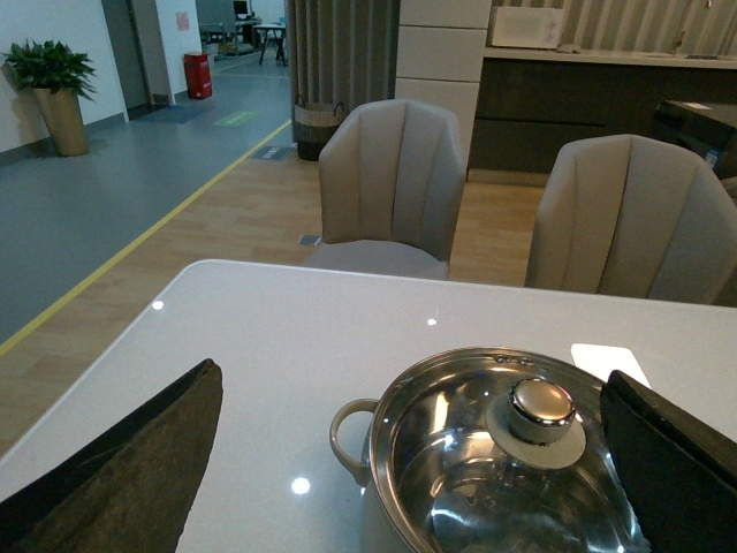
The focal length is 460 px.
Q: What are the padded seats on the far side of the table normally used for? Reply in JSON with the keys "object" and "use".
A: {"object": "chair", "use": "sitting on"}
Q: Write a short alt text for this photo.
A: Lidded metal pot on a white table
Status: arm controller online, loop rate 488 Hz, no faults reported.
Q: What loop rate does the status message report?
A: 488 Hz
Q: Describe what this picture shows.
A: A shiny lidded pot sits on a glossy white table between two dark gripper fingers, with two padded chairs behind it and an office-like space in the background.
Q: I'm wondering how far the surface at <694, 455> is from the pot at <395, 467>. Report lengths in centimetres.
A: About 29.8 cm.
